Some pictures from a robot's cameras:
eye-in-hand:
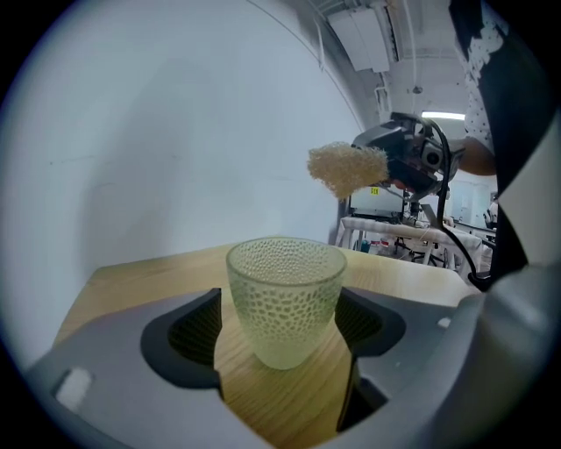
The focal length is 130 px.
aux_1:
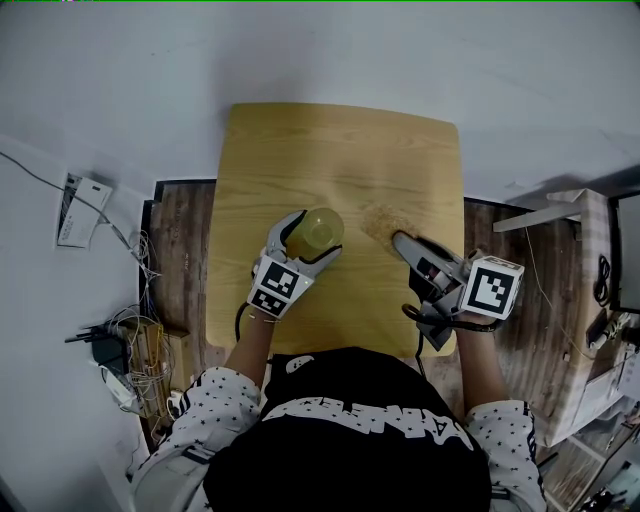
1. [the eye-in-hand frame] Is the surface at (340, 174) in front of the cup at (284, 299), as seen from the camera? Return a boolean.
False
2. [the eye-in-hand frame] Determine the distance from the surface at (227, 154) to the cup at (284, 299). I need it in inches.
16.0 in
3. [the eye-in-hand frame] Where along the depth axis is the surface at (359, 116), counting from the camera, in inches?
55.3 in
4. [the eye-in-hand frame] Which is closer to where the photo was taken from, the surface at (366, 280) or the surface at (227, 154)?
The surface at (366, 280)
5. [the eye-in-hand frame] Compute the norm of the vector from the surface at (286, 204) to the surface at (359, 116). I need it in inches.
79.8 in
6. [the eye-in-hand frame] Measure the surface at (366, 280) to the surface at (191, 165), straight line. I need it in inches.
18.2 in
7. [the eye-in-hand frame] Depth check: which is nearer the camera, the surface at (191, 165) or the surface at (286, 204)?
The surface at (191, 165)
